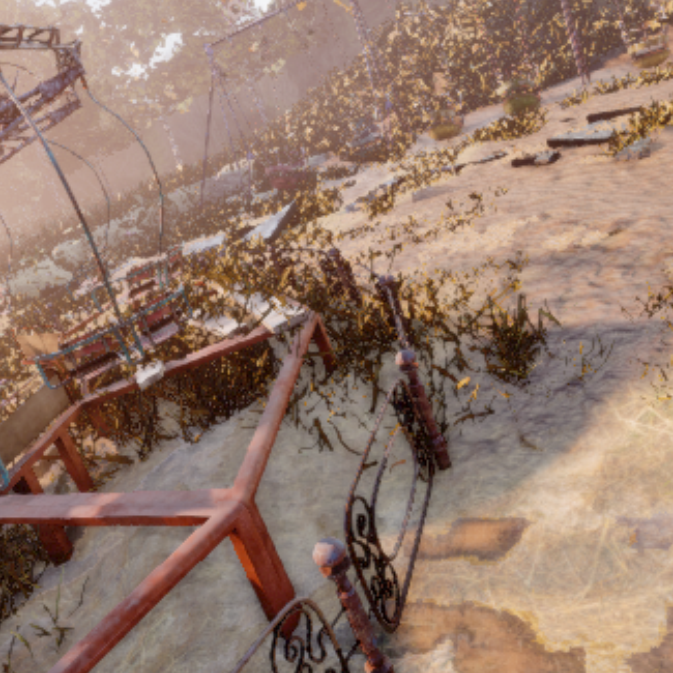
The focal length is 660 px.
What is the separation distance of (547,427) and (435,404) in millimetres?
1036

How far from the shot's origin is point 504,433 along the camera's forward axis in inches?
213

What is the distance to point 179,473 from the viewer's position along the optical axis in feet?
20.3

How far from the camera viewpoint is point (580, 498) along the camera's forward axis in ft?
14.8

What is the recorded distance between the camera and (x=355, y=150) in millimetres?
26641

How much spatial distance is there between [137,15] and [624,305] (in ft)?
222

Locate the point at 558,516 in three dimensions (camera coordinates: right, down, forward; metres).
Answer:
(1.33, 1.09, 4.46)

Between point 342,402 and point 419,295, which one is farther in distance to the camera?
point 419,295

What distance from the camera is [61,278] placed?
21.7m

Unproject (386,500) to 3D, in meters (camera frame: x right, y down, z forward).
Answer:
(0.33, 1.20, 5.18)

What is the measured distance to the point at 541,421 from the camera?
17.5 ft

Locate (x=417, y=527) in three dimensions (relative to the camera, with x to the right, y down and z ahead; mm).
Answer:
(515, 1282, 4808)

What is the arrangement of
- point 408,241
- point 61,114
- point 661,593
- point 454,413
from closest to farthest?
point 661,593, point 454,413, point 61,114, point 408,241

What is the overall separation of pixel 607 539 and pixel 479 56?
2570 centimetres

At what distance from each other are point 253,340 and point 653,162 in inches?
306

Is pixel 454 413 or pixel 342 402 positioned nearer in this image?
pixel 454 413

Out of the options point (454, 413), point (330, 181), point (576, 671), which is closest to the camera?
point (576, 671)

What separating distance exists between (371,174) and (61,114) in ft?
45.1

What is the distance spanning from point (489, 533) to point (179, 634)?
215 cm

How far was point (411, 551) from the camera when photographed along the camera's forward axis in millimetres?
4611

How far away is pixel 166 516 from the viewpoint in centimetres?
413

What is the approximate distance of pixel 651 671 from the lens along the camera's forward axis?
341 cm
